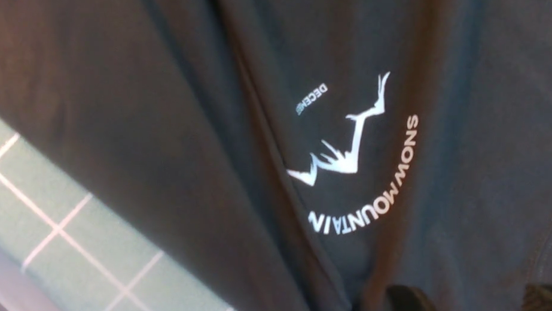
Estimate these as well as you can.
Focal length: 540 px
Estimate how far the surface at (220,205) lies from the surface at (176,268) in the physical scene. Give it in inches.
I get 1.7 inches.
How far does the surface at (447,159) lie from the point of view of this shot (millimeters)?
I'd estimate 289 millimeters.
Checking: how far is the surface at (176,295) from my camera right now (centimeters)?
The depth is 29.5 centimeters.
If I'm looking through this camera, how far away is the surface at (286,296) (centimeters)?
About 29.0 centimeters from the camera.
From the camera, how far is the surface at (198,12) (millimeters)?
The surface at (198,12) sits about 288 millimeters away.
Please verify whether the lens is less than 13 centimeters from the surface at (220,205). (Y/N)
N.
